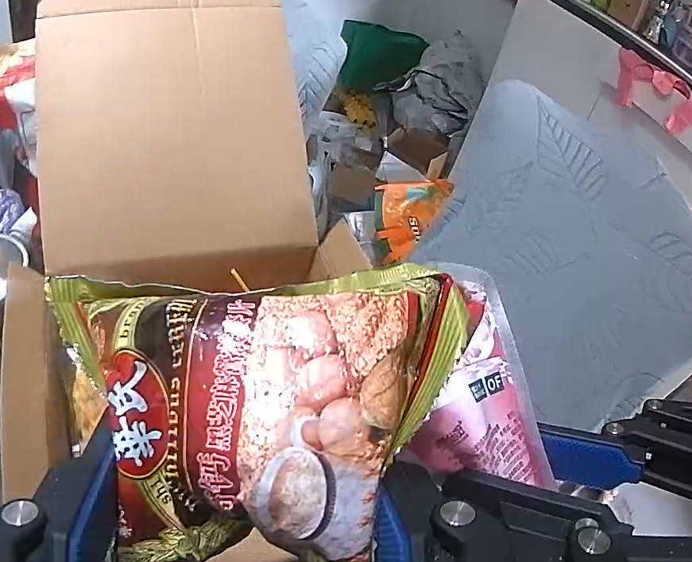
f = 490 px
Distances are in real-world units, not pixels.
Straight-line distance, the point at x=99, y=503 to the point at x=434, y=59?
around 2085 mm
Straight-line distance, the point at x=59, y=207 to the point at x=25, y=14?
around 791 mm
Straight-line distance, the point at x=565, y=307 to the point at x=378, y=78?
around 1718 mm
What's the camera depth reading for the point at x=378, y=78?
around 2043 mm
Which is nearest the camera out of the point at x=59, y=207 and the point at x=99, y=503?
the point at x=99, y=503
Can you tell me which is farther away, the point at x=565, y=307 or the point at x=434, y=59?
the point at x=434, y=59
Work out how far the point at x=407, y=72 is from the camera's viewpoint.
around 1903 mm
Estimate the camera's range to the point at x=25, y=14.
around 752 mm
